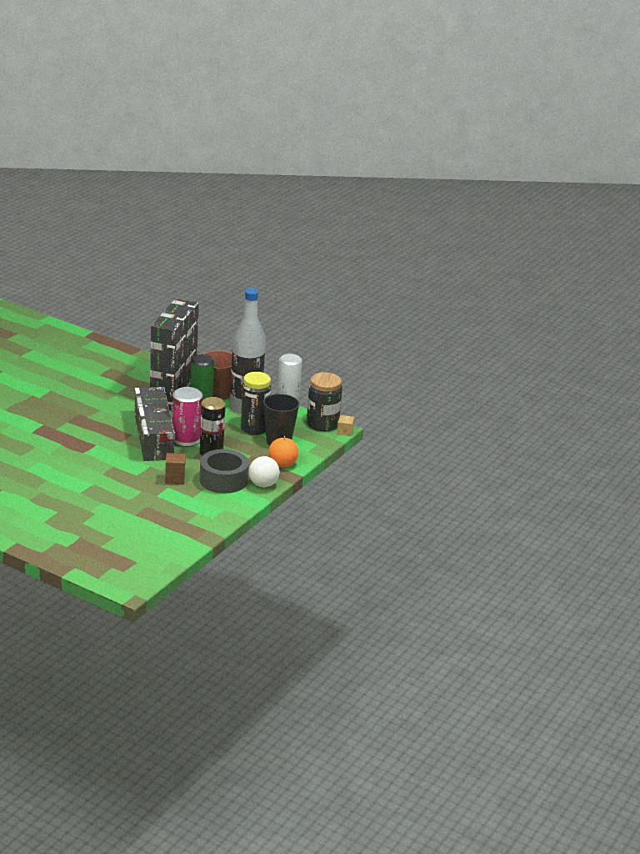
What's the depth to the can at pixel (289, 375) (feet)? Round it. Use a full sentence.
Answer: The depth of the can at pixel (289, 375) is 12 ft.
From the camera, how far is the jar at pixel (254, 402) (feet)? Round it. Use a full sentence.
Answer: Seen from the camera, the jar at pixel (254, 402) lies at a depth of 12 ft.
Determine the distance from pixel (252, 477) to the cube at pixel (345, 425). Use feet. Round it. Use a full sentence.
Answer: The distance of pixel (252, 477) from the cube at pixel (345, 425) is about 1 ft.
